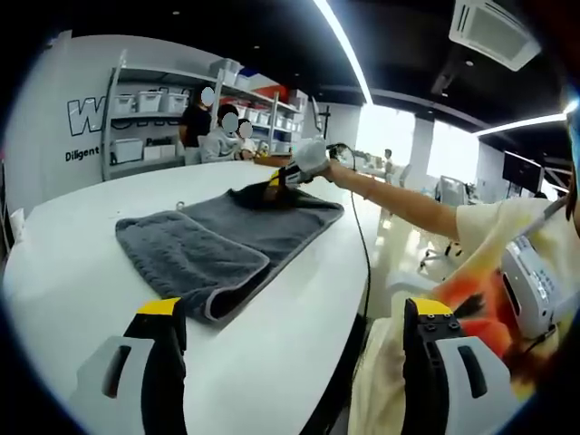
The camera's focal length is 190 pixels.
From where this photo was taken, how far away is the surface at (317, 87) in feet? -> 15.0
From where this photo was taken, how far away is the surface at (324, 86) in feet? -> 14.6
From where this photo was taken, how far away is the surface at (453, 257) in feet? -> 6.2
From where this photo was taken, how far away is the surface at (362, 138) in feet? -> 17.1
